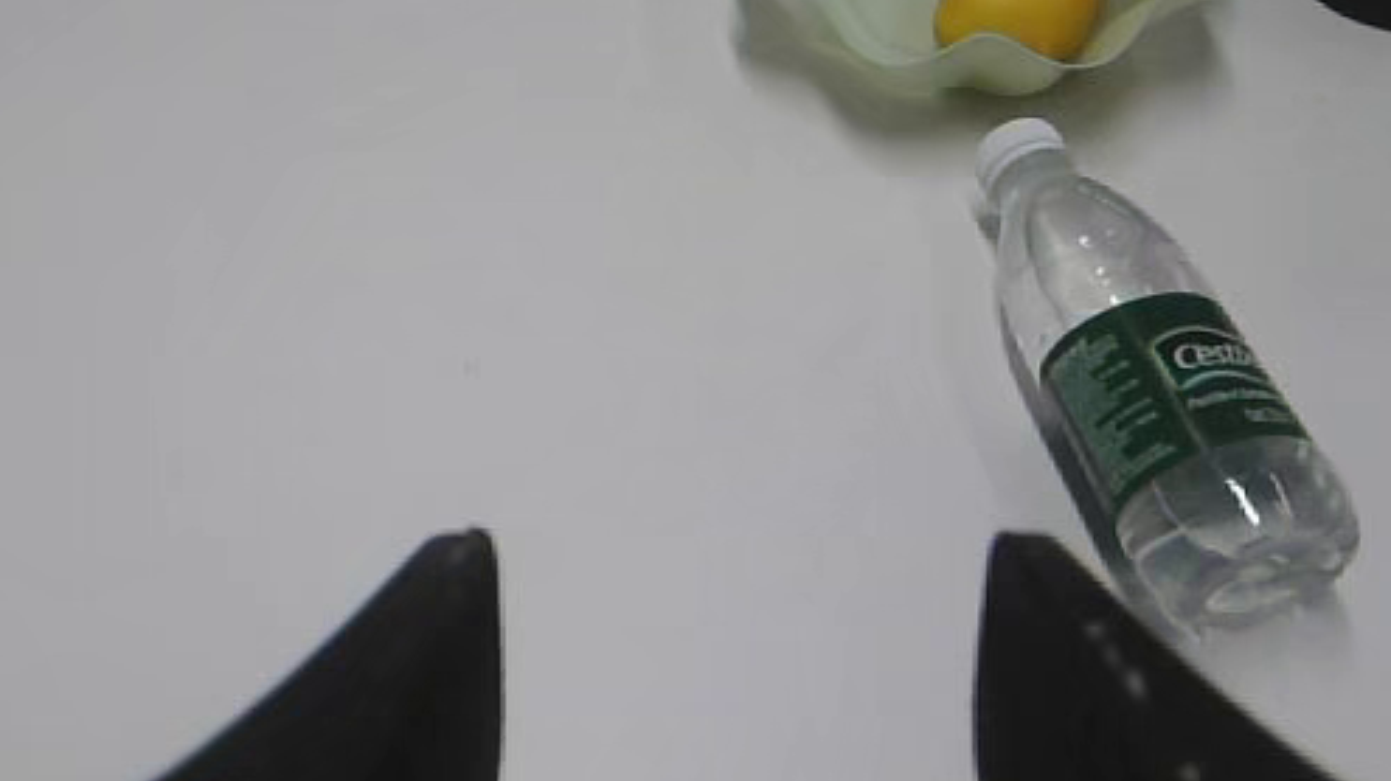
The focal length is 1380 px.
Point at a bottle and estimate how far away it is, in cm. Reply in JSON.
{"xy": [1170, 397], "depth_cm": 38.1}
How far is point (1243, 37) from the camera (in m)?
0.573
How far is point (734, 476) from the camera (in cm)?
42.0
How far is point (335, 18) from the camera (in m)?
0.577
